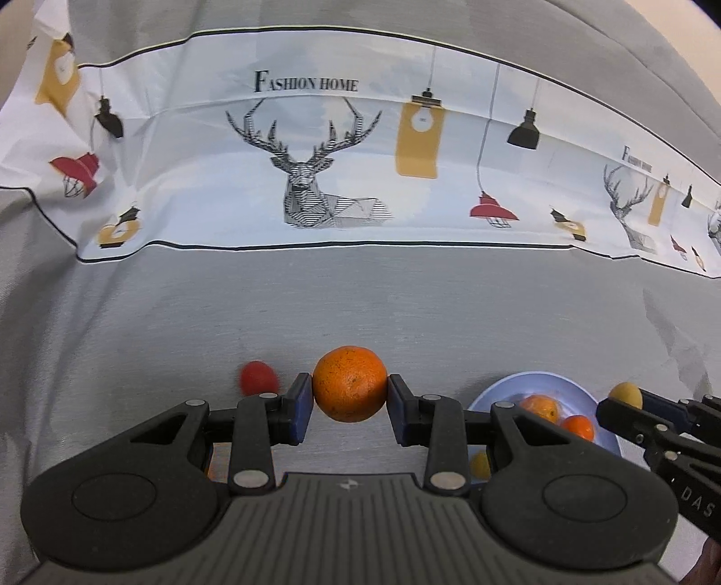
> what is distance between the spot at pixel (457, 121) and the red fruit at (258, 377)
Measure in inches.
15.7
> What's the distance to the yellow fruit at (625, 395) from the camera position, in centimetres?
13.8
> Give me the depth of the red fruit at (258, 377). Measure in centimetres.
23.4
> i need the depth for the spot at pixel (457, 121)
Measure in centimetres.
39.2
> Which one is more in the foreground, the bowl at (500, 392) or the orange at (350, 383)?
orange
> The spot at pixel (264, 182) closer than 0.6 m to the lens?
yes
